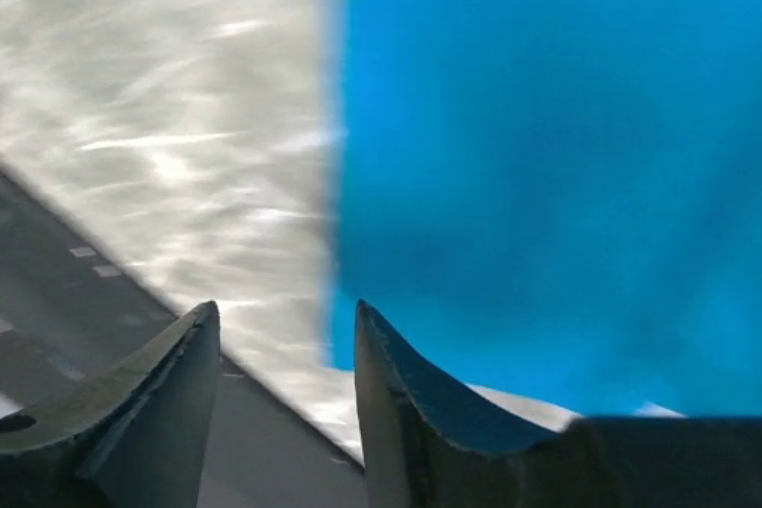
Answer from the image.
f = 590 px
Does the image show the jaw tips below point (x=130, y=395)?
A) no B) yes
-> A)
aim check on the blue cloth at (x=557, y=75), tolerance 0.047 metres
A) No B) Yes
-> A)
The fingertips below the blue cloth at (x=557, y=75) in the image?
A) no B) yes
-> B)
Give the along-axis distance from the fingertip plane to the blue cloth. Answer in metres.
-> 0.04 metres.
